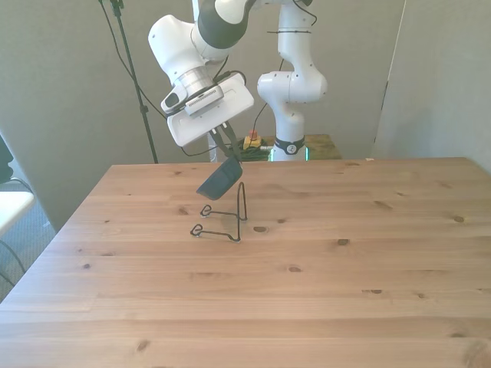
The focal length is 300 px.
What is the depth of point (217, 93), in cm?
66.4
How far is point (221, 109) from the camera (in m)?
0.667
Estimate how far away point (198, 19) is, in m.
0.610
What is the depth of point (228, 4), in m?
0.590
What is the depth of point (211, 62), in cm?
69.2
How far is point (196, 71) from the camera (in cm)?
63.6
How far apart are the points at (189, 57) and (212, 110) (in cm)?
11.9
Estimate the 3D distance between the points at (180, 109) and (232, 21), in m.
0.205
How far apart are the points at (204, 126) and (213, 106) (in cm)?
4.7
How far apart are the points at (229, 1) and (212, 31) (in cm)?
6.7
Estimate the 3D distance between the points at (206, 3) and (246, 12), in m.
0.086
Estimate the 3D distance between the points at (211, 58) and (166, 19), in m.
0.118
